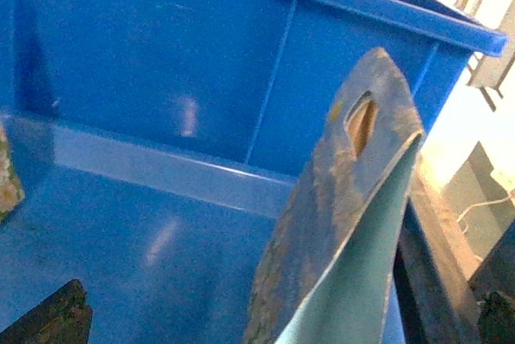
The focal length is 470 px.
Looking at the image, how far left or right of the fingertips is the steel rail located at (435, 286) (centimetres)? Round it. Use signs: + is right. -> 12
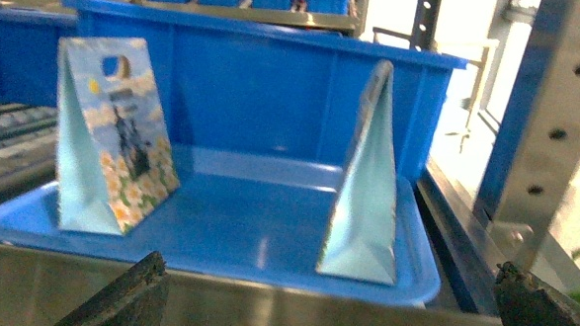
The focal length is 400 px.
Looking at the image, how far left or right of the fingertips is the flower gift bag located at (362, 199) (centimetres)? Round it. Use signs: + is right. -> 4
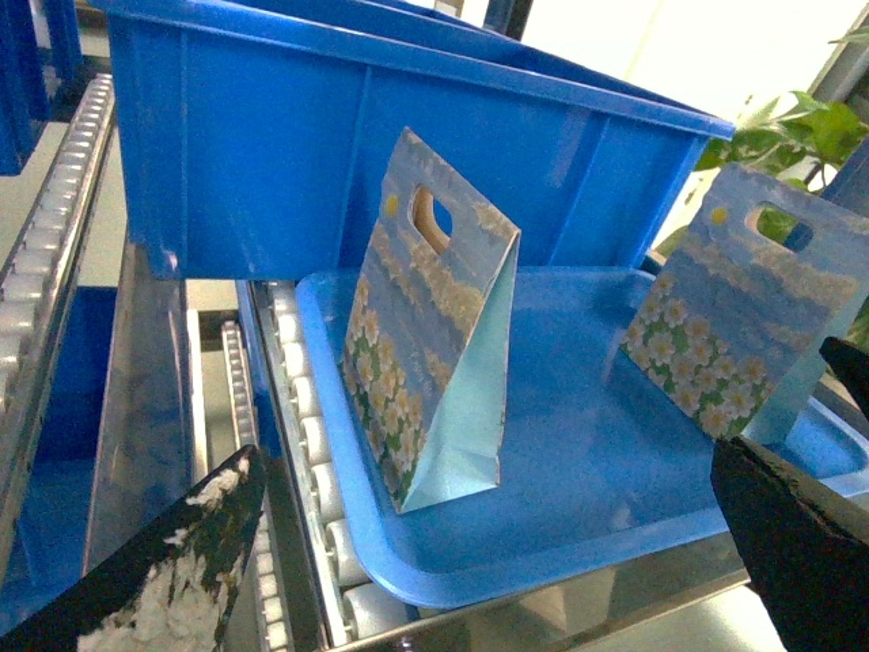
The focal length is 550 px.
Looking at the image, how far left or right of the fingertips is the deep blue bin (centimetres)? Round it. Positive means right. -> -8
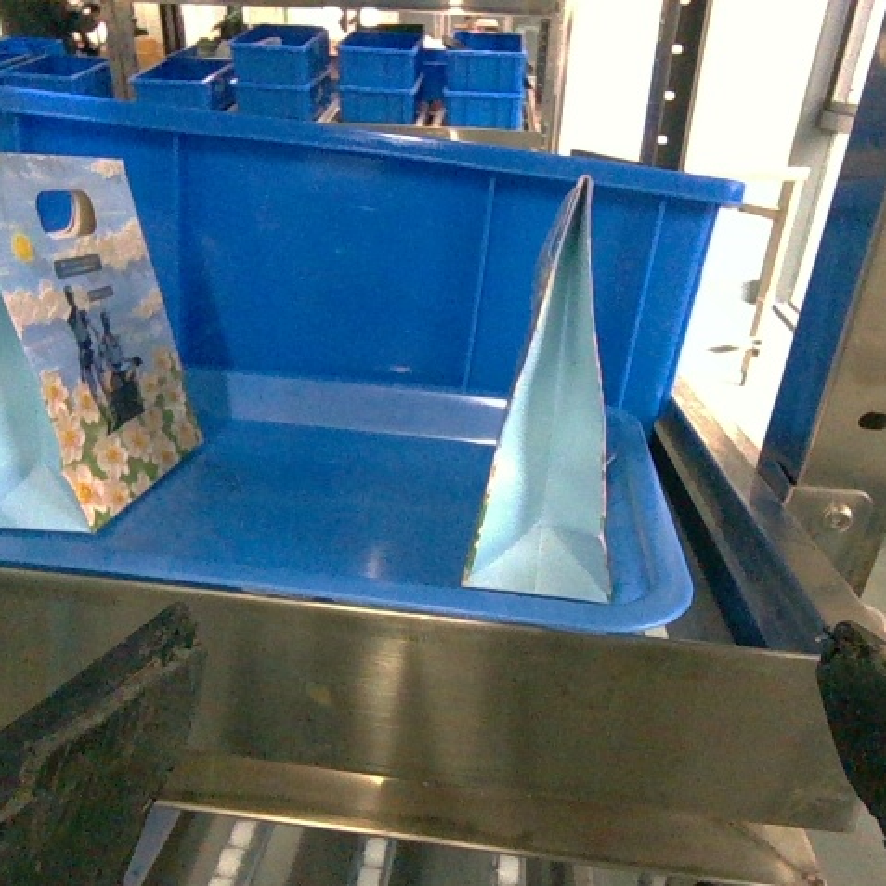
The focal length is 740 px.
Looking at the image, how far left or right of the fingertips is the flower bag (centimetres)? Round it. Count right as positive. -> -18
